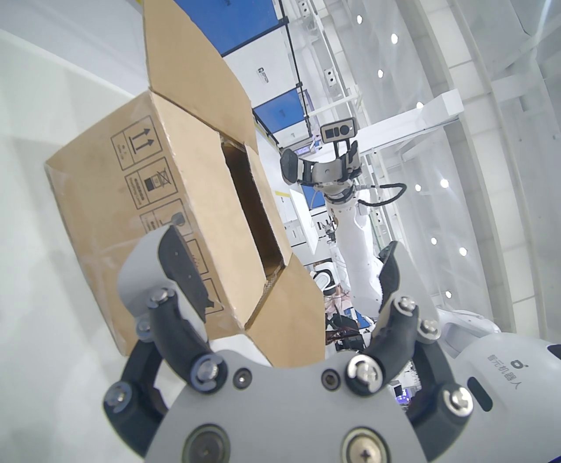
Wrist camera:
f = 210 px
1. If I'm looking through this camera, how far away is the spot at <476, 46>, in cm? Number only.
337.8
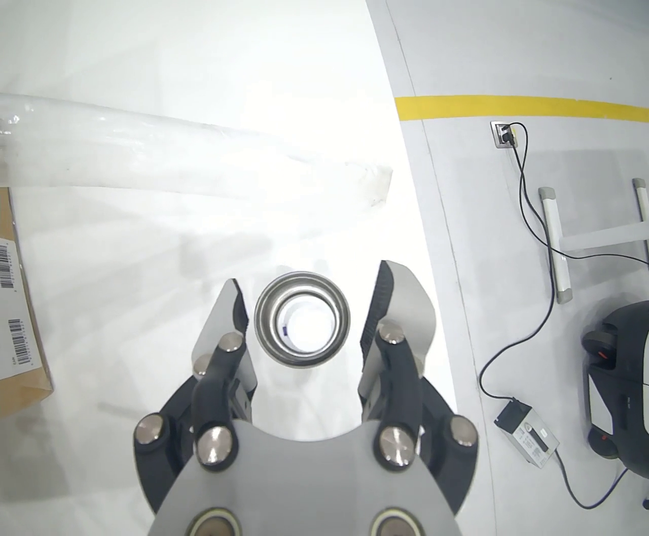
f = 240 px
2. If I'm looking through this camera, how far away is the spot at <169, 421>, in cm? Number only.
6.9
